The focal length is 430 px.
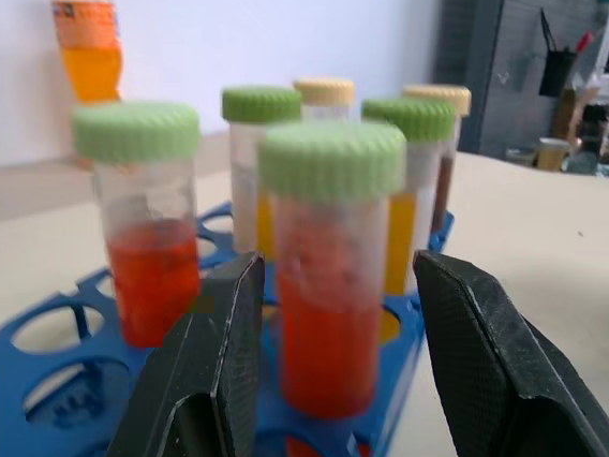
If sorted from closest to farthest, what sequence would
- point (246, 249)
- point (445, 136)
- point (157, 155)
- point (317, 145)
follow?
1. point (317, 145)
2. point (157, 155)
3. point (445, 136)
4. point (246, 249)

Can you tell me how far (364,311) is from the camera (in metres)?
0.10

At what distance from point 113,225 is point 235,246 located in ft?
0.26

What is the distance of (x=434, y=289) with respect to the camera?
3.80 inches

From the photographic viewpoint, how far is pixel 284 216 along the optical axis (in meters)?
0.10

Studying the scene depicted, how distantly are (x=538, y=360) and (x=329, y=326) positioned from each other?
0.05 meters

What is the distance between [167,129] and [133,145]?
0.01 meters

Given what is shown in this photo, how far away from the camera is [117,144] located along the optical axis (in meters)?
0.11

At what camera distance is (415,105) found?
14.6cm

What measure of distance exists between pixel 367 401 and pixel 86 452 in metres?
0.07

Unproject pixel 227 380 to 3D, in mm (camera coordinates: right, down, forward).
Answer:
(-12, 23, 64)

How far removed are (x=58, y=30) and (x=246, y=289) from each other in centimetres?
46.2

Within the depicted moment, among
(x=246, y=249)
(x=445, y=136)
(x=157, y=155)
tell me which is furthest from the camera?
(x=246, y=249)

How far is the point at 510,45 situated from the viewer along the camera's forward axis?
1016mm

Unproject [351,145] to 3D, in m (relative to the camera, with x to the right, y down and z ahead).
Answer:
(0.010, -0.018, 0.093)

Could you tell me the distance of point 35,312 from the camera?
156 millimetres

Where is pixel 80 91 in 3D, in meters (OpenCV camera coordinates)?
(-0.245, -0.151, 0.459)

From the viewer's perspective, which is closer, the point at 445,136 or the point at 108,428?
the point at 108,428

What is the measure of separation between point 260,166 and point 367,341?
0.172 ft

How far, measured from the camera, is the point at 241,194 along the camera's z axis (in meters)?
0.19

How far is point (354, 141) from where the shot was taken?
0.09 metres

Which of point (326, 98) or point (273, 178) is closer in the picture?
point (273, 178)

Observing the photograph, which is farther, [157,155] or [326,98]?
[326,98]
